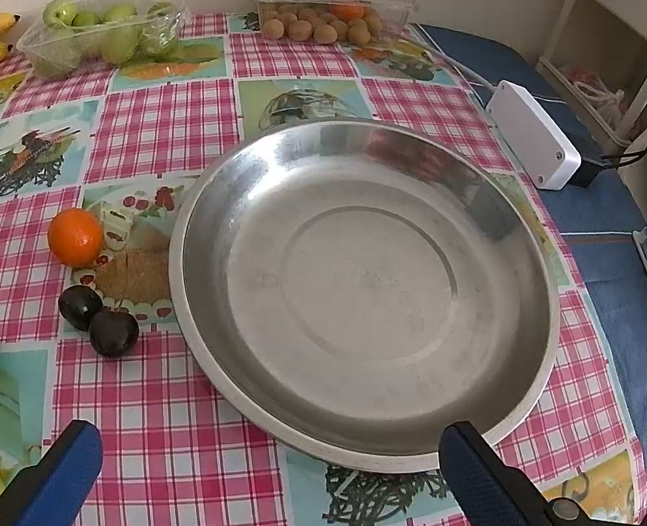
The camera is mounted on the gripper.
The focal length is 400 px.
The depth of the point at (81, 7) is 35.0 centimetres.
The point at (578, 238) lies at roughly 30.9 centimetres from the camera.
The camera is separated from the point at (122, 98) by 31.8 centimetres.
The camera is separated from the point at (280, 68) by 36.4 centimetres.
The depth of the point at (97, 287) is 21.6 centimetres.
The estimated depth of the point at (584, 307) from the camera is 26.6 centimetres.
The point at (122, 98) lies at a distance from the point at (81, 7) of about 19.5 centimetres.
